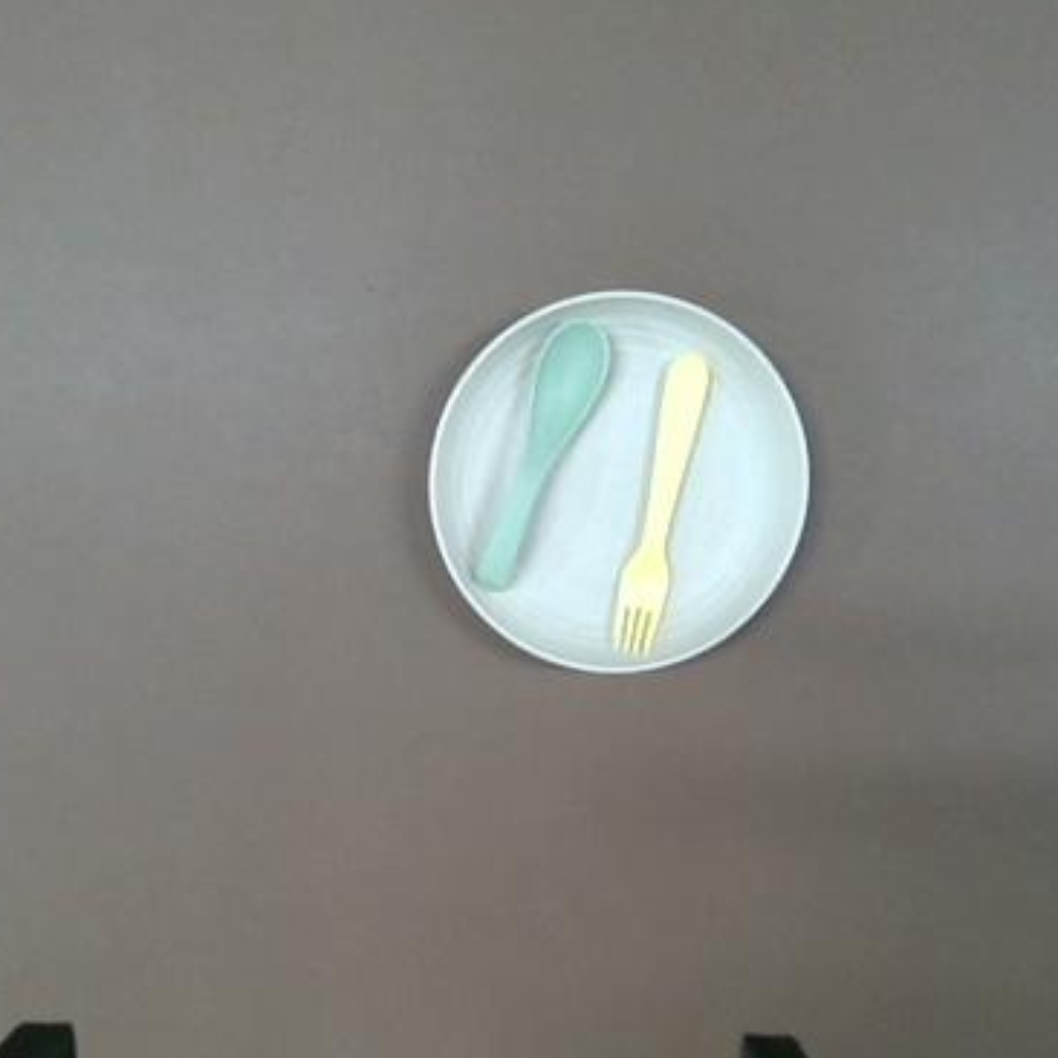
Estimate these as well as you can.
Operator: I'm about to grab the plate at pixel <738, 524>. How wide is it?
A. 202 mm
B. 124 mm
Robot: A. 202 mm
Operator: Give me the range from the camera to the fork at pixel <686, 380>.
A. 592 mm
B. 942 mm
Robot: A. 592 mm
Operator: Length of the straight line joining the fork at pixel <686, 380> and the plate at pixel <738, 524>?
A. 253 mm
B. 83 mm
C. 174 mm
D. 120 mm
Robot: B. 83 mm
